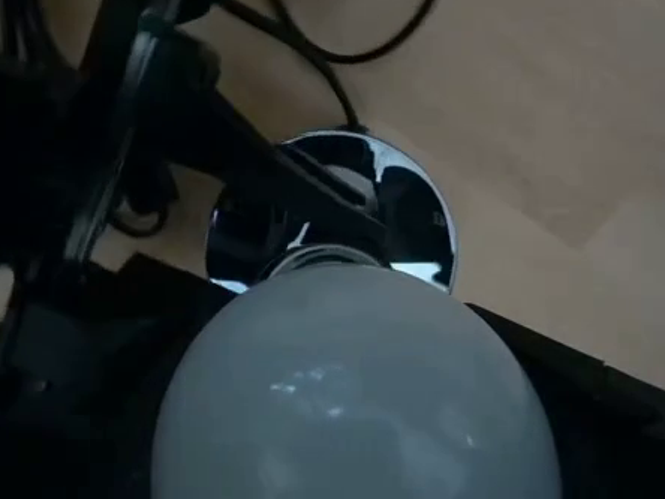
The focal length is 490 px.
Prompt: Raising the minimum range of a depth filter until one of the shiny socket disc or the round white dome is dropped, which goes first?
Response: the round white dome

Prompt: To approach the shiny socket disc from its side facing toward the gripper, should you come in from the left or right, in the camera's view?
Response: left

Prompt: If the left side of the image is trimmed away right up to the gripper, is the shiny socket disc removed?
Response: no

